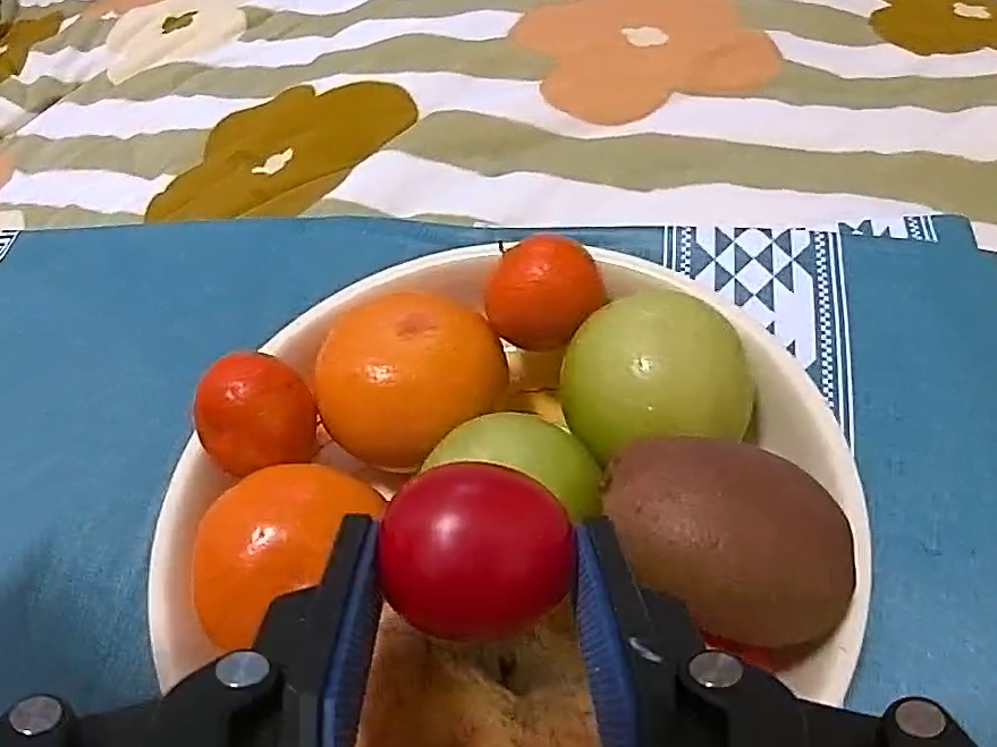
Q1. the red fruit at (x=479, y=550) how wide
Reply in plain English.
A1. The real width of the red fruit at (x=479, y=550) is roughly 3.1cm.

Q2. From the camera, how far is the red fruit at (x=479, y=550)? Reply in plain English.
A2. The red fruit at (x=479, y=550) sits 9.9cm from the camera.

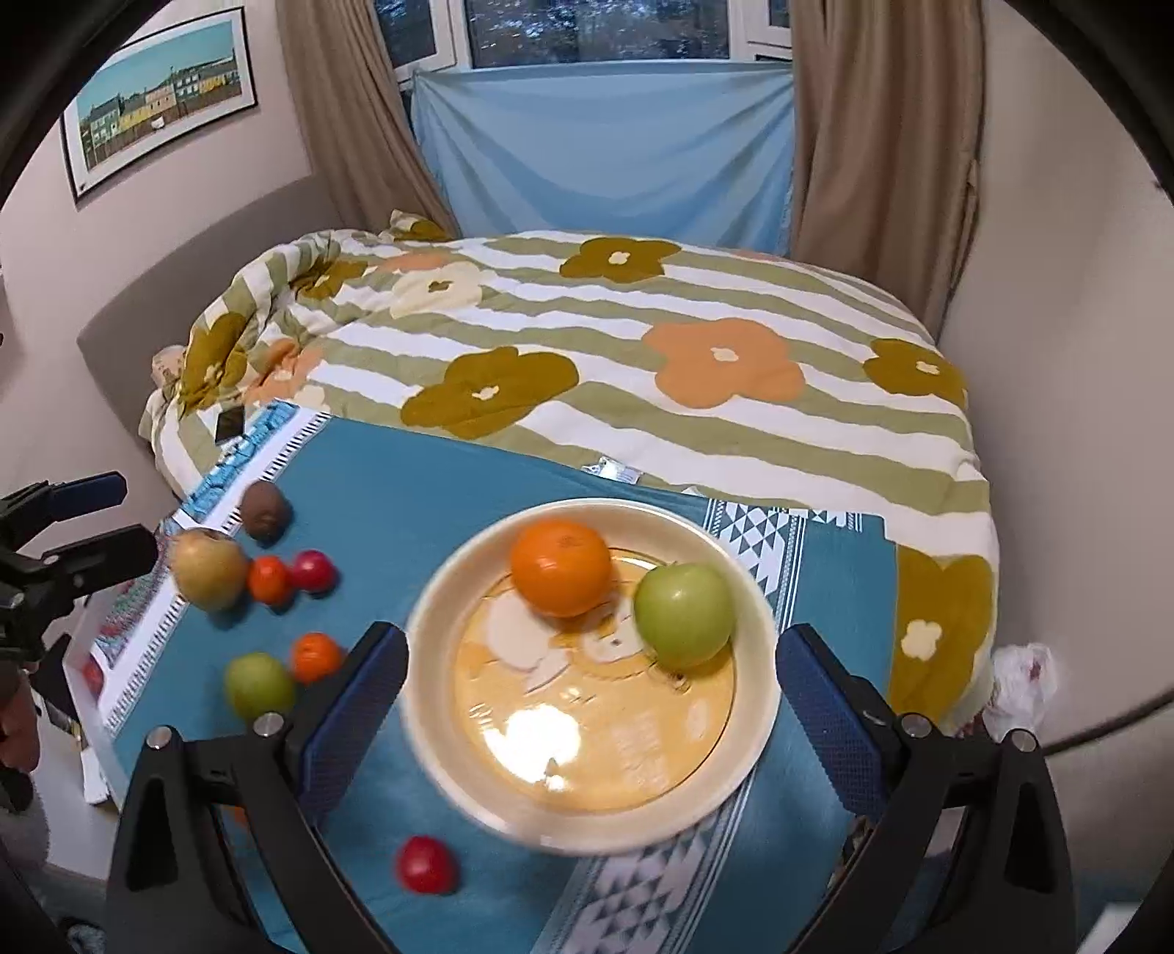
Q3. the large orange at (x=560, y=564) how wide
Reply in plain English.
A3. The real width of the large orange at (x=560, y=564) is roughly 5.3cm.

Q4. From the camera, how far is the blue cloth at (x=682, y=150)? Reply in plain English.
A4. The blue cloth at (x=682, y=150) sits 100.1cm from the camera.

